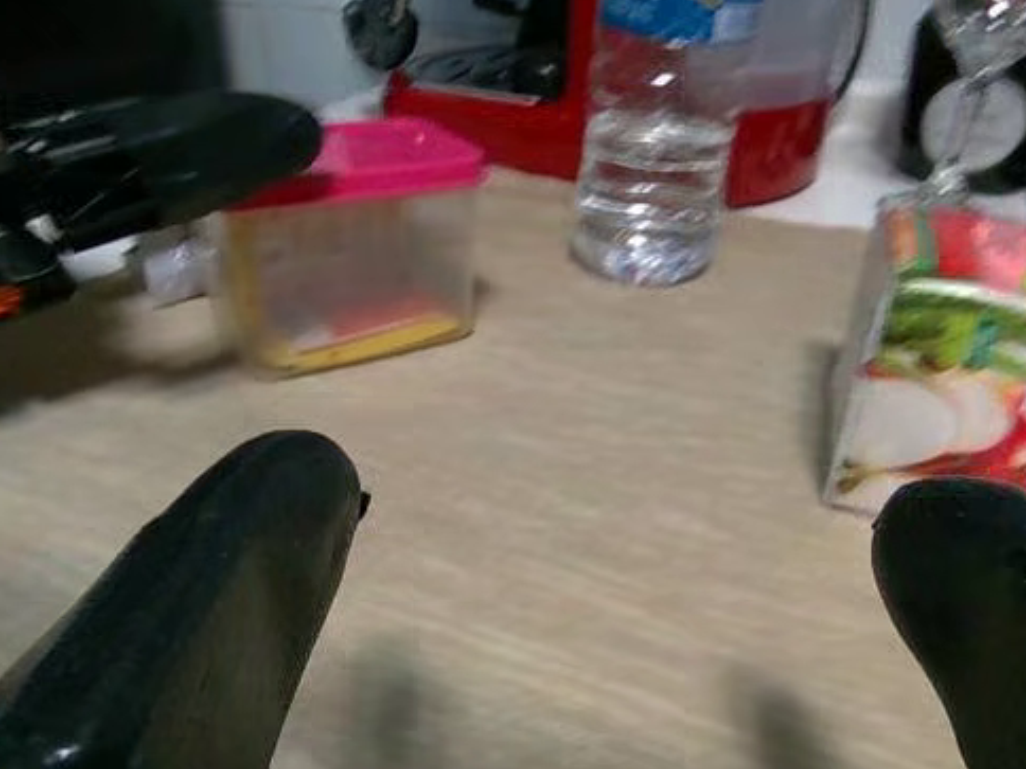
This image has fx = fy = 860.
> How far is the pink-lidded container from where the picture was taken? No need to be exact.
26 cm or so.
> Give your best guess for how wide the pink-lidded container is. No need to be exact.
Roughly 8 cm.
